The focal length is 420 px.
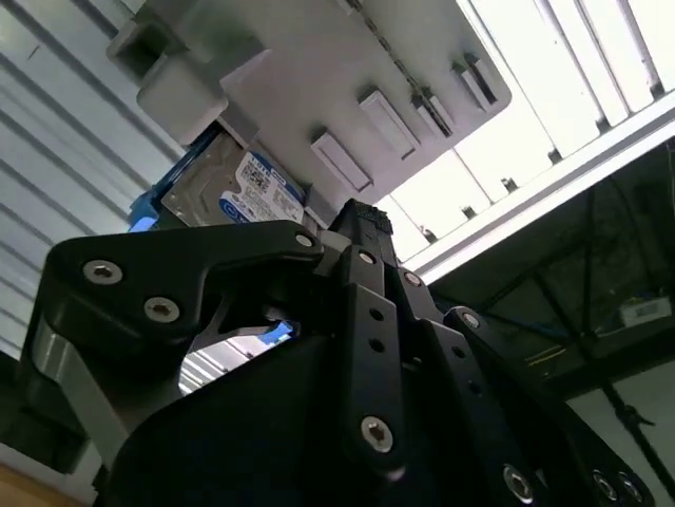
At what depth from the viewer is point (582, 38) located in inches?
11.33

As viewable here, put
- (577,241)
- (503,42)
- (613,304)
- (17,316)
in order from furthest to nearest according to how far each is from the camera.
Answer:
1. (613,304)
2. (577,241)
3. (17,316)
4. (503,42)

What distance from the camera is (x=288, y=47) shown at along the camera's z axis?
288 mm

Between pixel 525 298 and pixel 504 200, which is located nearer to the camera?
pixel 504 200

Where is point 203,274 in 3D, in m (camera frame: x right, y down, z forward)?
(-0.026, 0.004, 0.083)

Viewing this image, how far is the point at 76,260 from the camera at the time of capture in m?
0.071

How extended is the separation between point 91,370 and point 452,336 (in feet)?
0.244

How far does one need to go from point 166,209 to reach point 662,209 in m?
1.477

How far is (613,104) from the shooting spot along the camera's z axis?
12.21 inches

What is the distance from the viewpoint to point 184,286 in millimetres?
78

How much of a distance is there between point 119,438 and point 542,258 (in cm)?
143.0

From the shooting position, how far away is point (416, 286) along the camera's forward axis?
12.4 cm

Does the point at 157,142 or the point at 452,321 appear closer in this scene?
the point at 452,321

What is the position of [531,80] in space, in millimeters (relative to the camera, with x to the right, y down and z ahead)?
(143, -125, 304)

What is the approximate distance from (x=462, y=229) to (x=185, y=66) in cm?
27.2

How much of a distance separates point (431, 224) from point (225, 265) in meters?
0.301

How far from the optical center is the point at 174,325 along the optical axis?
6.9 centimetres

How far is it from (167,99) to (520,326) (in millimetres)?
1212

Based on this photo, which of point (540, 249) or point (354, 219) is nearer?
point (354, 219)

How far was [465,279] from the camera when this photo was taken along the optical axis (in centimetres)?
136.6

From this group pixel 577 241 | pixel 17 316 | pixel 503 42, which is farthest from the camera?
pixel 577 241

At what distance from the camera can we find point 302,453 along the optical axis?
2.50 inches

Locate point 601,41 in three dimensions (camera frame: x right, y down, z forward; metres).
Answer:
(0.185, -0.146, 0.288)
